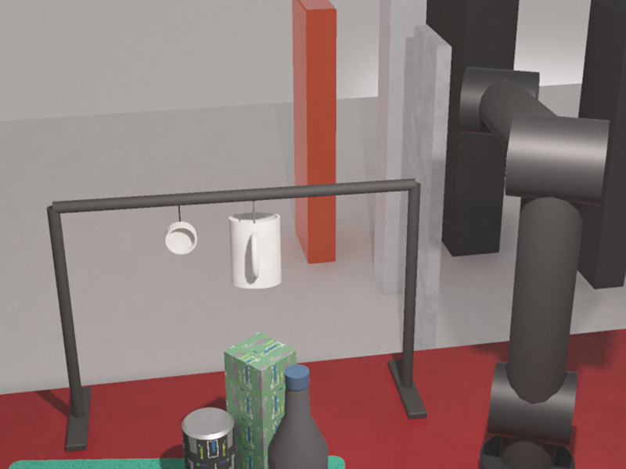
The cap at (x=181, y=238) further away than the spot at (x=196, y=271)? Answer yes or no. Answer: no
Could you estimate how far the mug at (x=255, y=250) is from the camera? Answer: 5 feet
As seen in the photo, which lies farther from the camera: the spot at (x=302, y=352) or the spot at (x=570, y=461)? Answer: the spot at (x=302, y=352)
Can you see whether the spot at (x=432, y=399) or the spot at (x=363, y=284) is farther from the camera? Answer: the spot at (x=363, y=284)
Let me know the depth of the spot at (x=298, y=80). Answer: 13 feet
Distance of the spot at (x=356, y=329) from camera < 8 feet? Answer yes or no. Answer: no
